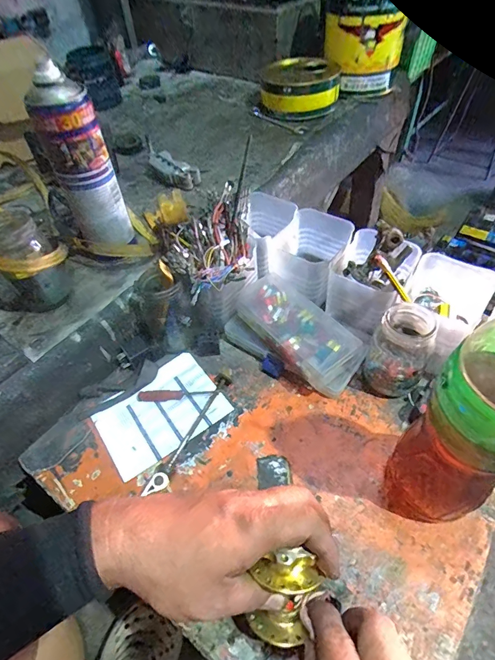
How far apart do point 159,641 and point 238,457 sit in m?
0.464

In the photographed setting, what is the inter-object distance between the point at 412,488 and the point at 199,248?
338 mm

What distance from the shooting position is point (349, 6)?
734 mm

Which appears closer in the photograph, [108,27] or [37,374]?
[37,374]

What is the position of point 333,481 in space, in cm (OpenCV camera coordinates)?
(8.8, 15.5, 39.5)

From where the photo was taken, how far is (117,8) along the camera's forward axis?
1023mm

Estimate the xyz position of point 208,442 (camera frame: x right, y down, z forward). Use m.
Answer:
(-0.044, 0.125, 0.431)

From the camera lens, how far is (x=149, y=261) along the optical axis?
515 mm

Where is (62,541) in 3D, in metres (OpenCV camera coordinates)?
(-0.133, 0.152, 0.278)

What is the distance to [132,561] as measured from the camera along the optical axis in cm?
25.1

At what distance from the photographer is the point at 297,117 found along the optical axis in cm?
77.2

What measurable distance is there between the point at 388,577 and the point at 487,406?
21.2 cm

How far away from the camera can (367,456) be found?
40.8 centimetres

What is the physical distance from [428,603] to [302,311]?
31.2 centimetres

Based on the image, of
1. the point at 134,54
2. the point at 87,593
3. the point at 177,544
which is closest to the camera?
the point at 177,544

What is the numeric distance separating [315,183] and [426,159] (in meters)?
1.191

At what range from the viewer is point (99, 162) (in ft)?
1.428

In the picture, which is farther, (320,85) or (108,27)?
(108,27)

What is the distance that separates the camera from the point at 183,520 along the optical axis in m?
0.270

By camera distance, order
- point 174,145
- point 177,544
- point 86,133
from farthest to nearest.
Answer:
1. point 174,145
2. point 86,133
3. point 177,544

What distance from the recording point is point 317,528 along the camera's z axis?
270 millimetres

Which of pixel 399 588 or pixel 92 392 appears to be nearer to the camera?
pixel 399 588

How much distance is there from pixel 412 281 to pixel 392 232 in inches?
2.58
